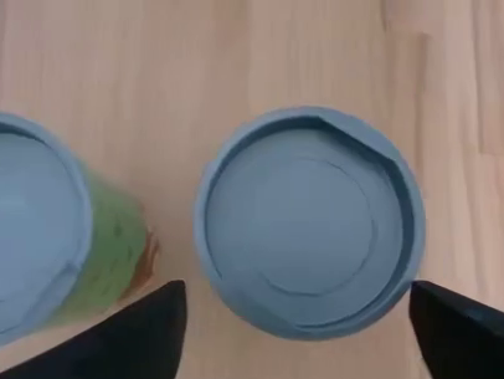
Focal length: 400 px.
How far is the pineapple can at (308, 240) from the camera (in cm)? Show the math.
True size: about 6.4 cm
Opposite edges: (308, 107), (308, 339)
Size in pixels = 339 - 107 = 232 px
Depth = focal length * true size / size in pixels = 400 * 6.4 / 232 = 11.0 cm
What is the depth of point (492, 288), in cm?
24.4
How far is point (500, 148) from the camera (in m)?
0.258
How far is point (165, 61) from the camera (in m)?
0.255
